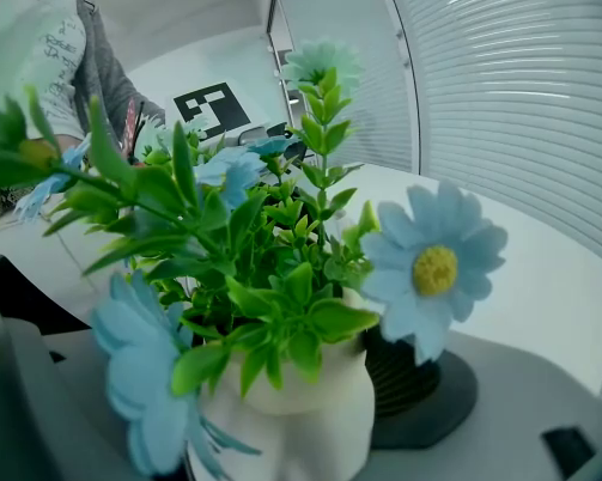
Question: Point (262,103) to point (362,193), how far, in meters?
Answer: 2.323 meters

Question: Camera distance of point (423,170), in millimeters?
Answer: 520 millimeters

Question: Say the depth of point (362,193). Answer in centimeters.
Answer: 40.3 centimeters

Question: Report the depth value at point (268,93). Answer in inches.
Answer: 73.9 inches

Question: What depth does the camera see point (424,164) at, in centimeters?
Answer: 50.9 centimeters

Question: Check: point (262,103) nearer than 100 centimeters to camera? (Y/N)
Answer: N

